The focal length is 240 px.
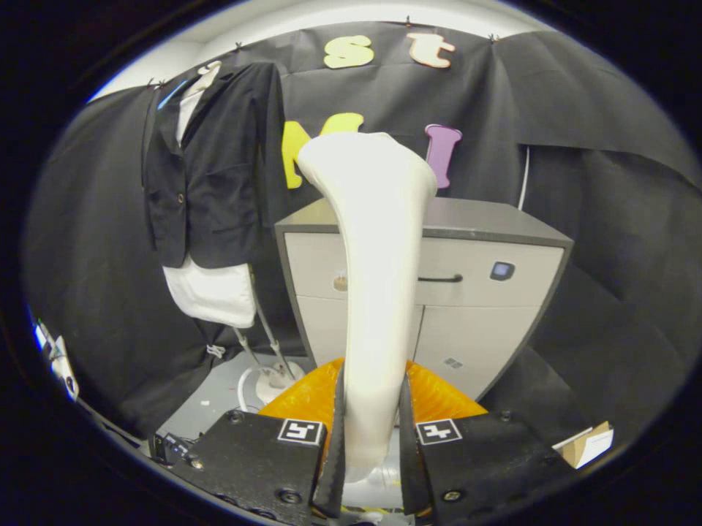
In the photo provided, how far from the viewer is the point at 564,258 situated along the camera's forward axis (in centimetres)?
27.4

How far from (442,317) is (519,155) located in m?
0.775

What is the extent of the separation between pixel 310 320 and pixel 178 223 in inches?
16.73

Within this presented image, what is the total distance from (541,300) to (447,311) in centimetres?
19.0

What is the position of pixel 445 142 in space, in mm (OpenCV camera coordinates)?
(332, -514, 703)

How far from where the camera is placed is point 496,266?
0.318 meters

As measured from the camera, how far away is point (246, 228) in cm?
47.7

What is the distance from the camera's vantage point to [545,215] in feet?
1.940

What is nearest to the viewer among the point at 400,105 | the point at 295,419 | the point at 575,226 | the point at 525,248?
the point at 295,419

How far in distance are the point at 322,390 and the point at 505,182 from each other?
94.7 centimetres

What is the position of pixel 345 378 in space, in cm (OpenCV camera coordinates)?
(-0.4, 6.9, 10.8)

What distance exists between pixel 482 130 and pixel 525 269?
0.708 meters

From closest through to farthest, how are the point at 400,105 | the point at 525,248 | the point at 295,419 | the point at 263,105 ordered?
1. the point at 295,419
2. the point at 525,248
3. the point at 263,105
4. the point at 400,105

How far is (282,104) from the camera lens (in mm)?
442

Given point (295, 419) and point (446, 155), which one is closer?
point (295, 419)

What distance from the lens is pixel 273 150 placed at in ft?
1.476

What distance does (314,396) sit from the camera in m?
0.092

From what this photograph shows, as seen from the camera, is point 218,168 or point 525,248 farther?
point 218,168

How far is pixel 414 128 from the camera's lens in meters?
0.689

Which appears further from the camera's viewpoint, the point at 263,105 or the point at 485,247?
the point at 263,105

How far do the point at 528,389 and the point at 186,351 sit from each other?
176.4 centimetres

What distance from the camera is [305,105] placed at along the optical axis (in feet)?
2.193

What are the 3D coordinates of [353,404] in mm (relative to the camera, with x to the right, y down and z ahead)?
(-1, 80, 97)
